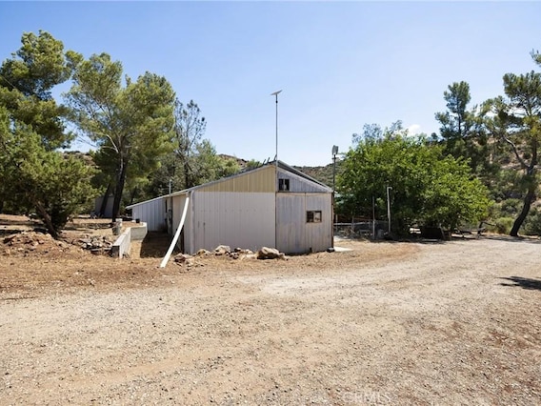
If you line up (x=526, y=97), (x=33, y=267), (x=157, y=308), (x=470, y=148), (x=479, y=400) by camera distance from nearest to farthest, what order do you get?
1. (x=479, y=400)
2. (x=157, y=308)
3. (x=33, y=267)
4. (x=526, y=97)
5. (x=470, y=148)

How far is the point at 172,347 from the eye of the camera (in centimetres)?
436

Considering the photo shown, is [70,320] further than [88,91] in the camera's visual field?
No

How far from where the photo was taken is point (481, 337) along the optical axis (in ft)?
16.0

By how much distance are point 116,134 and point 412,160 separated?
18.9 m

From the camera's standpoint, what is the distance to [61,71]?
63.0ft

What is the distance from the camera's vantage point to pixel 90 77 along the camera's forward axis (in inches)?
792

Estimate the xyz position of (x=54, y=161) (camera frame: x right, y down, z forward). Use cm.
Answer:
(-801, -154, 1302)

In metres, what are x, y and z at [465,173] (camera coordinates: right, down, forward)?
(13.43, -2.00, 23.32)

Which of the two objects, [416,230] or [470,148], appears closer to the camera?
[416,230]

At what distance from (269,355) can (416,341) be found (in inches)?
82.8

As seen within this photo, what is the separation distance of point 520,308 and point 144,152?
832 inches

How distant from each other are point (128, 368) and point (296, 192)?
1088 cm

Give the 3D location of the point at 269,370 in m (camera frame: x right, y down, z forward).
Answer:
(-0.01, 1.87, 3.84)

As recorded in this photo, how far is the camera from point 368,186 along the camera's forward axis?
2174 centimetres

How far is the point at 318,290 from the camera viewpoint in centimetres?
760

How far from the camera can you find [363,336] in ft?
15.9

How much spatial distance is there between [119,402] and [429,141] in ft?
109

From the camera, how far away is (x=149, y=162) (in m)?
24.3

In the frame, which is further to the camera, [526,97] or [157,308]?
[526,97]

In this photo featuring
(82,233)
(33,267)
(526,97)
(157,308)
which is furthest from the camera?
(526,97)

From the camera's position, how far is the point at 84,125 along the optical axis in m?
21.0

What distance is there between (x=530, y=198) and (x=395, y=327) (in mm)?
25865
